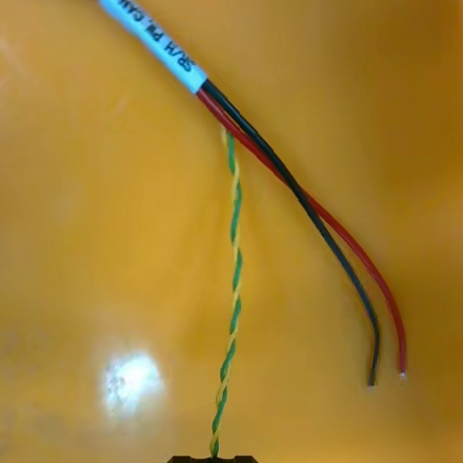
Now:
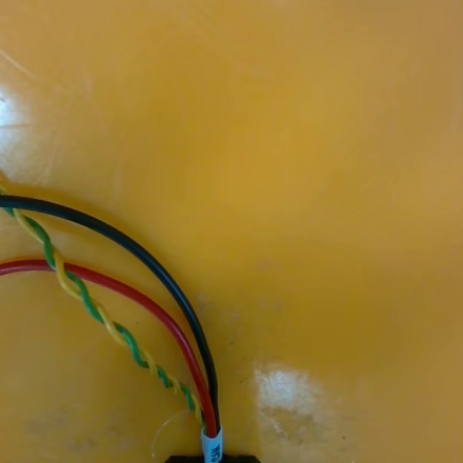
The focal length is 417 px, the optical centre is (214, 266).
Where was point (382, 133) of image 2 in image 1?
[128, 249]
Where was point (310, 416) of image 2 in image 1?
[62, 415]
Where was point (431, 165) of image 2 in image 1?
[157, 276]
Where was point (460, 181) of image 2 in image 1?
[174, 289]
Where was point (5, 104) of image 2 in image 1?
out of view
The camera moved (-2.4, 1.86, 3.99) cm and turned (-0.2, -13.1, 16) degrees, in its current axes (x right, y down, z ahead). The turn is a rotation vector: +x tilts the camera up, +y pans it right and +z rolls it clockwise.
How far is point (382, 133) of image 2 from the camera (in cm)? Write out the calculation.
Match in image 1: (128, 249)
Lens distortion: small
Corrected for the turn = (128, 249) rotated by (0.2, 13.1, -16) degrees = (222, 259)
Parallax in x = 222 − 382 = -160 px
Pixels from centre = 222 − 214 = 8 px
Depth = (focal length × move right − pixels from centre × move ahead) / parallax = (417 × (-2.4) − 8 × 3.99) / (-160) = (-1000.8 − 31.92) / (-160) = -1032.72 / (-160) = 6.5 cm
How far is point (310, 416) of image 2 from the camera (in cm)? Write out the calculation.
Match in image 1: (62, 415)
Lens distortion: small
Corrected for the turn = (62, 415) rotated by (0.2, 13.1, -16) degrees = (206, 429)
Parallax in x = 206 − 310 = -104 px
Pixels from centre = 206 − 214 = -8 px
Depth = (focal length × move right − pixels from centre × move ahead) / parallax = (417 × (-2.4) − (-8) × 3.99) / (-104) = (-1000.8 − (-31.92)) / (-104) = -968.88 / (-104) = 9.3 cm
